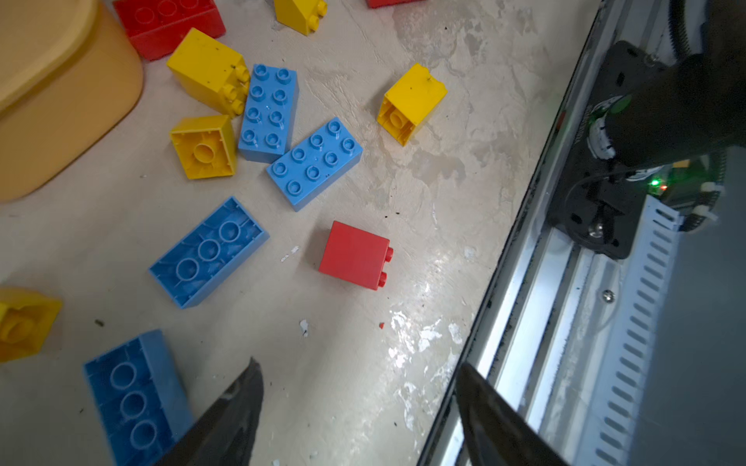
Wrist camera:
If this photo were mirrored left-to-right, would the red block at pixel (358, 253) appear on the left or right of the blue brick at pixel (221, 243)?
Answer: left
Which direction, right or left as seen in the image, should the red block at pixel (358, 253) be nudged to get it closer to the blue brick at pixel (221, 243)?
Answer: left
